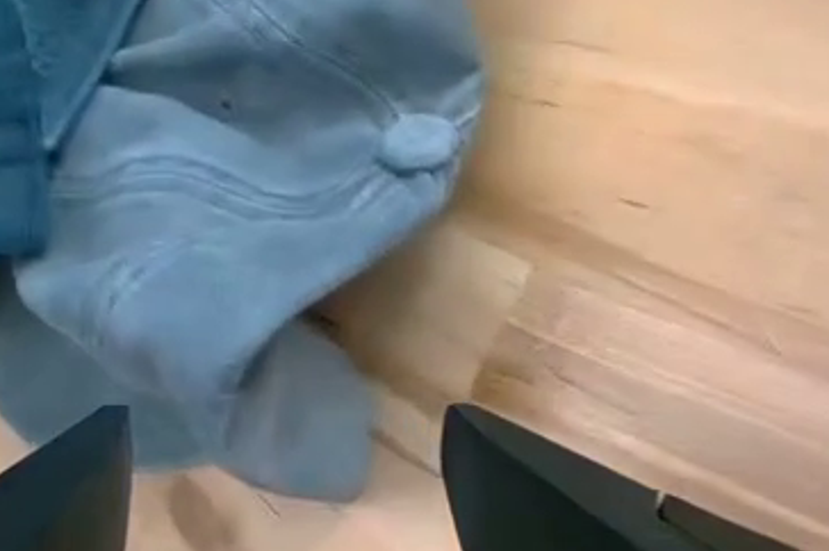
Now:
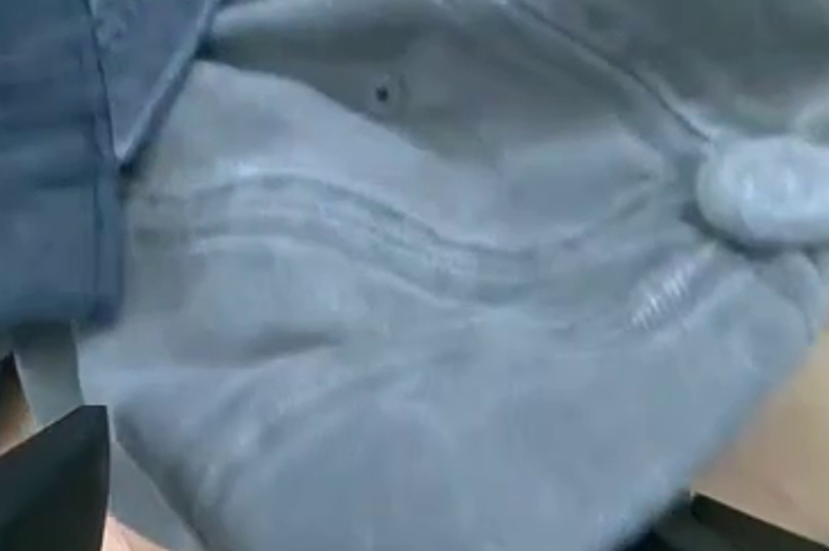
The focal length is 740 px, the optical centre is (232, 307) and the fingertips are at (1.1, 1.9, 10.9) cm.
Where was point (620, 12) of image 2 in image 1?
[354, 47]
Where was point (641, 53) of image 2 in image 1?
[369, 72]
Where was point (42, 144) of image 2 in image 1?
out of view
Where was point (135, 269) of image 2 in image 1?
[57, 223]
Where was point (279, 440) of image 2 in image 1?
[142, 272]
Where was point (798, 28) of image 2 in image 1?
[442, 55]
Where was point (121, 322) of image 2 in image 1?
[47, 253]
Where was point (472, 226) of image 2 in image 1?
[279, 183]
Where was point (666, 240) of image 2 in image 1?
[367, 174]
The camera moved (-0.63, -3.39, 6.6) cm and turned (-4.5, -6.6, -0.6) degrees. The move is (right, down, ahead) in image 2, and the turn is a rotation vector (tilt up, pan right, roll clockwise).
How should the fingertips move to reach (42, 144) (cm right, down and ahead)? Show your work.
In image 1: out of view, so can't triangulate
Depth ≈ 14.6 cm
Right of the camera = (x − centre x) × depth / focal length = (42 − 232) × 14.6 / 740 = -3.7 cm
Down from the camera = (y − centre y) × depth / focal length = (144 − 307) × 14.6 / 740 = -3.2 cm
From the fingertips = (right, down, depth) − fingertips = (-3.7, -3.2, 14.6) − (1.1, 1.9, 10.9) = (-4.8, -5.1, 3.7) cm
Between the fingers? no
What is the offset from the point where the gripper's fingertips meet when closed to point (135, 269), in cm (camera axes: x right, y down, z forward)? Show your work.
In image 1: (57, 223)
Lens distortion: small
With the camera's turn undone = (57, 223) rotated by (4.5, 6.6, 0.6) degrees = (145, 164)
Disparity in y = 164 − 269 = -105 px
Pixels from centre = 164 − 307 = -143 px
Depth = (focal length × move down − pixels from centre × move ahead) / disparity = (740 × (-3.39) − (-143) × 6.6) / (-105) = (-2508.6 − (-943.8)) / (-105) = -1564.8 / (-105) = 14.9 cm
Right of the camera = (x − centre x) × depth / focal length = (135 − 232) × 14.9 / 740 = -2.0 cm
Down from the camera = (y − centre y) × depth / focal length = (269 − 307) × 14.9 / 740 = -0.8 cm
From the fingertips = (right, down, depth) − fingertips = (-2.0, -0.8, 14.9) − (1.1, 1.9, 10.9) = (-3.1, -2.7, 4.0) cm
Between the fingers? no
